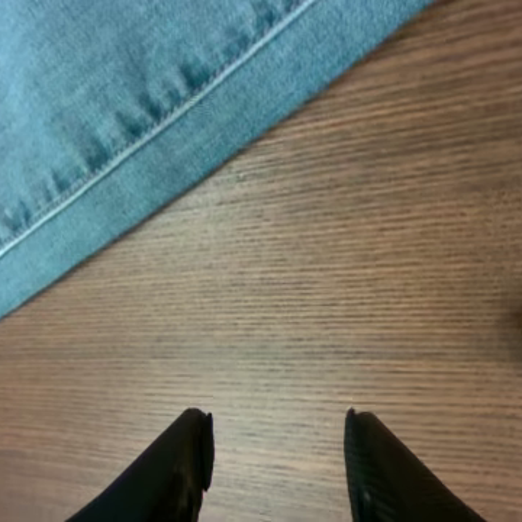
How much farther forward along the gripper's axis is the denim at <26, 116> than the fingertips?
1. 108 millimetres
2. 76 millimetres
1
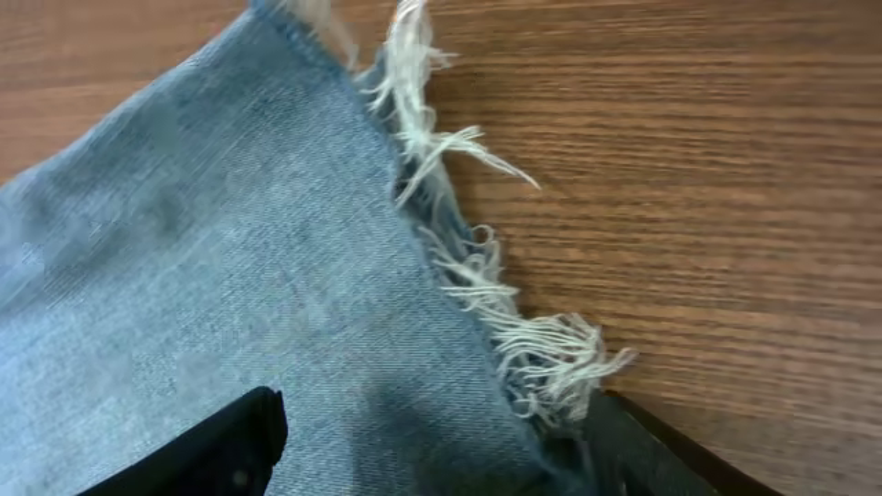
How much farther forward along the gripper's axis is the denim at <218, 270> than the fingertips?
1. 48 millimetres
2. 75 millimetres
1
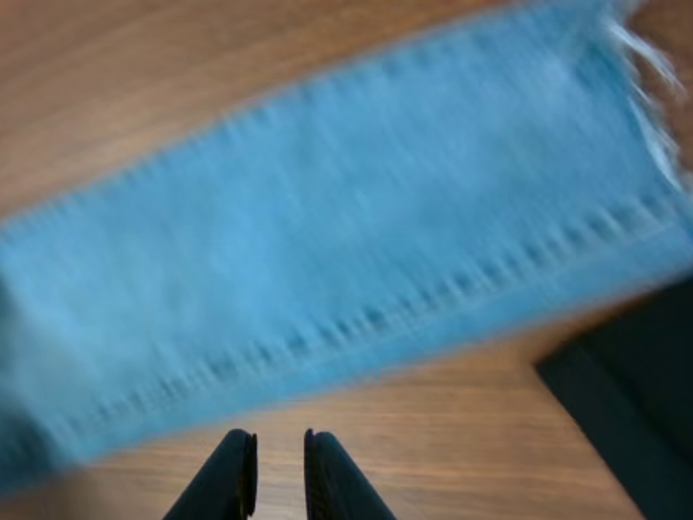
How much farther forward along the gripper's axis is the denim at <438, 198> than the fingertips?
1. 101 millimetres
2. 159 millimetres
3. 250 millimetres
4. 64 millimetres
2
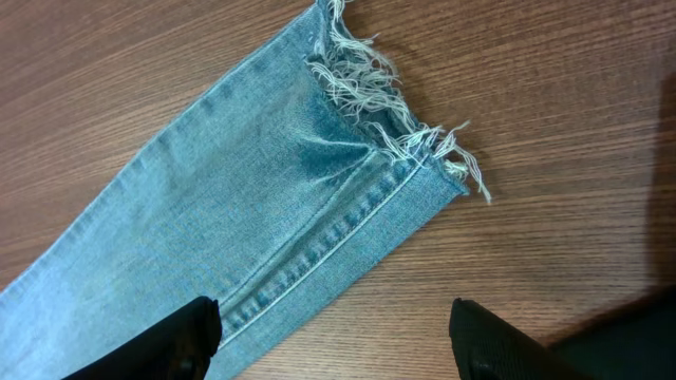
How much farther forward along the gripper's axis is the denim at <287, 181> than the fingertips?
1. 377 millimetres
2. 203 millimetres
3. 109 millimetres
3
